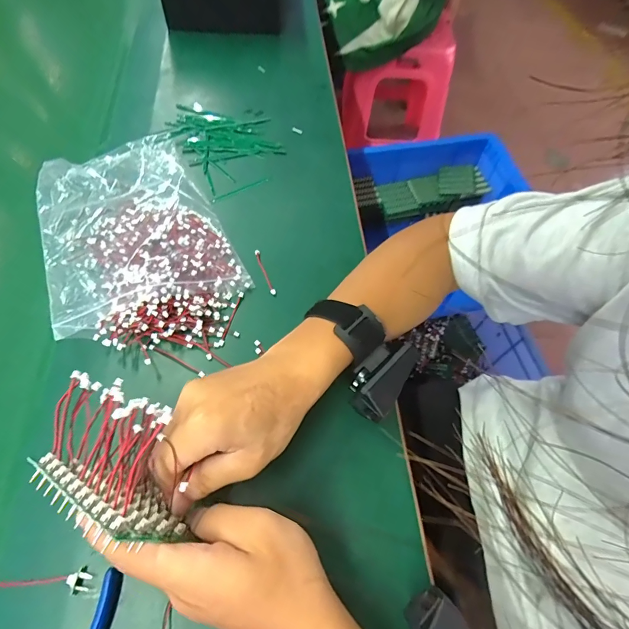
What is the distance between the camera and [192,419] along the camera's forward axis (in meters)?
0.22

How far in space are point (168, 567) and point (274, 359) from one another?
5.42 inches

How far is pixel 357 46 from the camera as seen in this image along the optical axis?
1.06 meters

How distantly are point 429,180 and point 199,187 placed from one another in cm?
65.1

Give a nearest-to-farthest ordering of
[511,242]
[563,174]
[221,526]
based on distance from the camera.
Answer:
[221,526]
[511,242]
[563,174]

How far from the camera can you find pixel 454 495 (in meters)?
0.45

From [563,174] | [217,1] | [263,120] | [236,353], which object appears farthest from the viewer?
[563,174]

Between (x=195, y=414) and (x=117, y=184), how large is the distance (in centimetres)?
31.9

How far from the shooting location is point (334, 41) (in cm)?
106.3

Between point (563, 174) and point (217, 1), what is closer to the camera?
point (217, 1)

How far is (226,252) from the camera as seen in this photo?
15.47 inches

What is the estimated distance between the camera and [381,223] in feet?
2.88

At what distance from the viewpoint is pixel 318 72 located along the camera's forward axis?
0.56 m

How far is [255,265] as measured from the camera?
390 mm

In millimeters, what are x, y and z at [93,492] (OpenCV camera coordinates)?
(-116, 94, 201)

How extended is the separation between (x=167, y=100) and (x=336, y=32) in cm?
75.2

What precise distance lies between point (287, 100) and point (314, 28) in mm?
211

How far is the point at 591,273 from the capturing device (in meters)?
0.27

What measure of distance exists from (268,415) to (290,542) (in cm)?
7.2

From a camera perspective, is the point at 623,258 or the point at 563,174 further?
the point at 563,174

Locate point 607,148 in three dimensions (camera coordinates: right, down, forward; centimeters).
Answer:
(141.4, -80.0, 185.2)

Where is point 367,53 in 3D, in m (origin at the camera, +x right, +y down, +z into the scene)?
(0.151, -0.748, 1.099)

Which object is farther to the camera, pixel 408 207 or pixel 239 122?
pixel 408 207
